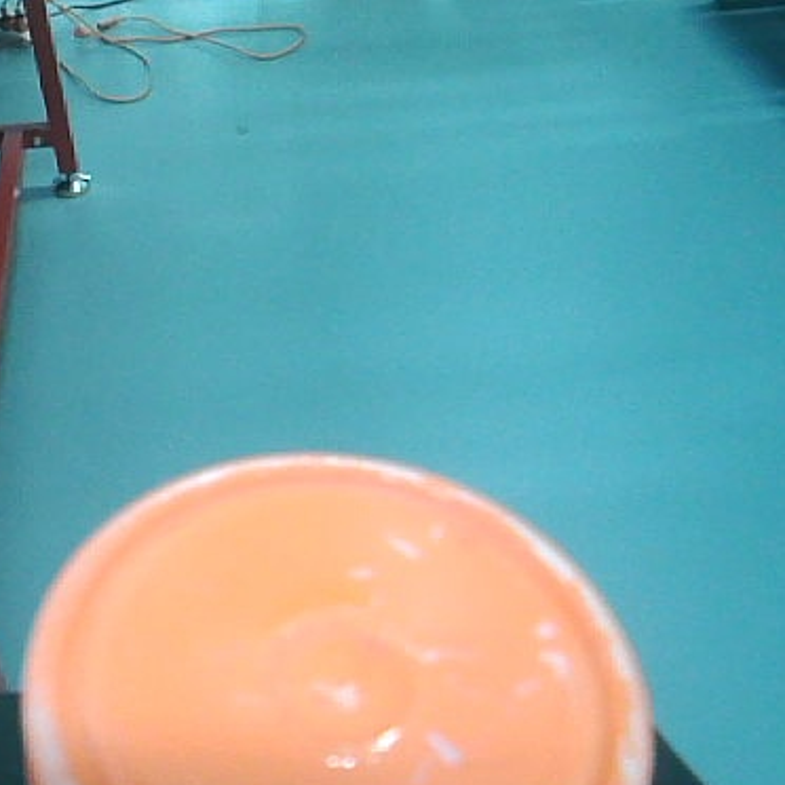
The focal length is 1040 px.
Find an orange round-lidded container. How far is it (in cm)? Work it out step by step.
Position in the image: (336, 705)
Edge pixels: (24, 733), (653, 733)
Apparent size = 653 - 24 = 629 px
True size: about 5.1 cm
Depth = focal length * true size / apparent size = 1040 * 5.1 / 629 = 8.4 cm
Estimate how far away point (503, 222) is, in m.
2.01
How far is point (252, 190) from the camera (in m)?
2.15
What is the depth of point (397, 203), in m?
2.08
